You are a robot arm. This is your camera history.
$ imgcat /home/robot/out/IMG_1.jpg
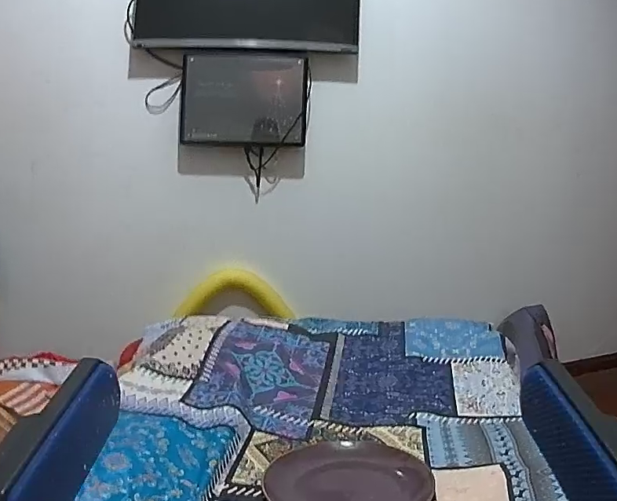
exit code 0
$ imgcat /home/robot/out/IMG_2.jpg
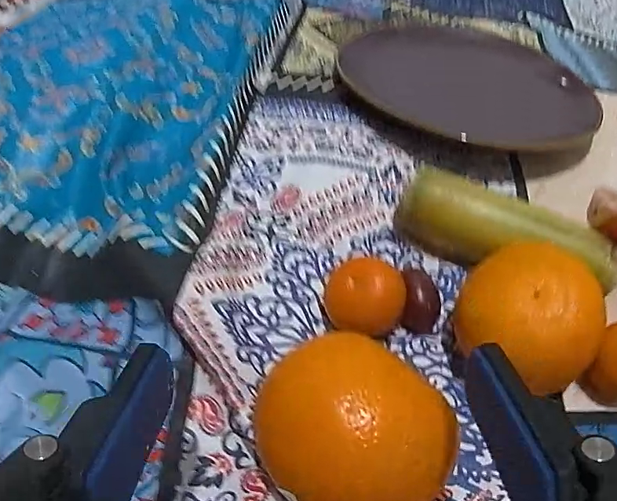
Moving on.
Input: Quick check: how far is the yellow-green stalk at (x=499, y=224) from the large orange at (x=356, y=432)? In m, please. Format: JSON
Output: {"answer_m": 0.13}
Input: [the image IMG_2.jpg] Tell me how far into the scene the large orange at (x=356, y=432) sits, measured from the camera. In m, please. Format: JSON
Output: {"answer_m": 0.12}
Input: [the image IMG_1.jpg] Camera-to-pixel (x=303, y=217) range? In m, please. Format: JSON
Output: {"answer_m": 1.61}
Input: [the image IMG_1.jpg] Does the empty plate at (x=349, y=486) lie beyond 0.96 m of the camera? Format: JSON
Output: {"answer": false}
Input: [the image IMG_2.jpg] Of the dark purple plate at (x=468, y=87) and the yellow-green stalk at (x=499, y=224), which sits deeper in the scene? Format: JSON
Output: {"answer": "dark purple plate"}
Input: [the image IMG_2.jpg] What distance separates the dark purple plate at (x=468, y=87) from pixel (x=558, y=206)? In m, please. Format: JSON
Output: {"answer_m": 0.12}
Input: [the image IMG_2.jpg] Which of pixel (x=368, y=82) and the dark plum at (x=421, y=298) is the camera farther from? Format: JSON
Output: {"answer": "pixel (x=368, y=82)"}
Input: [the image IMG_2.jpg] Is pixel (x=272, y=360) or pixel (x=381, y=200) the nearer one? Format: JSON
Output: {"answer": "pixel (x=272, y=360)"}
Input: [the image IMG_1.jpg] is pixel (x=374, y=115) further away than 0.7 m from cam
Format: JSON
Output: {"answer": true}
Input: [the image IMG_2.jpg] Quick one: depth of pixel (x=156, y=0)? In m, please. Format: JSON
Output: {"answer_m": 0.33}
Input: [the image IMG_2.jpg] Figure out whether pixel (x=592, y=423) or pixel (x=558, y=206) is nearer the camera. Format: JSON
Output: {"answer": "pixel (x=592, y=423)"}
